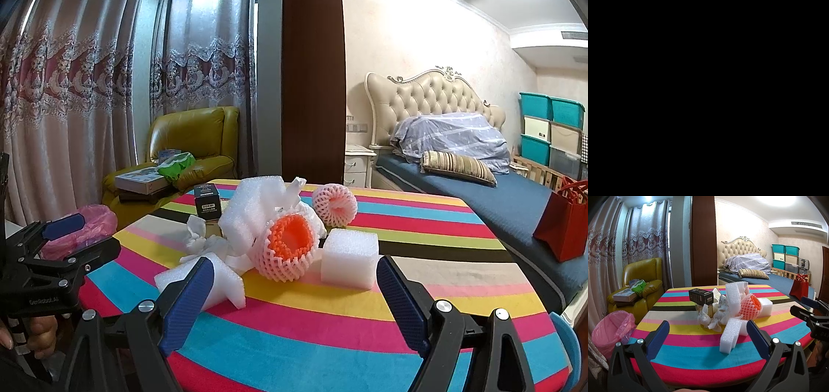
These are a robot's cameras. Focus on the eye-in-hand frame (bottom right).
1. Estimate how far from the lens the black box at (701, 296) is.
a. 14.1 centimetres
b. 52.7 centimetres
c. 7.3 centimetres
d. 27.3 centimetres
d
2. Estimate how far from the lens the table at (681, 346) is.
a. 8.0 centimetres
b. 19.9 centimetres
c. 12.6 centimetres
b
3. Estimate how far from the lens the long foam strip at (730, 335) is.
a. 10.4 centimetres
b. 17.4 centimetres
b
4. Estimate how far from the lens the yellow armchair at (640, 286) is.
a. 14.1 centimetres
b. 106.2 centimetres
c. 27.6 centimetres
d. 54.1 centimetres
b
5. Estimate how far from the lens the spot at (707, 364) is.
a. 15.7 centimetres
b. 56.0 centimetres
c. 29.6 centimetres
a
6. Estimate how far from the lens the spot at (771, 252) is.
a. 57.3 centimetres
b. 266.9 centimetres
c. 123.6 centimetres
b
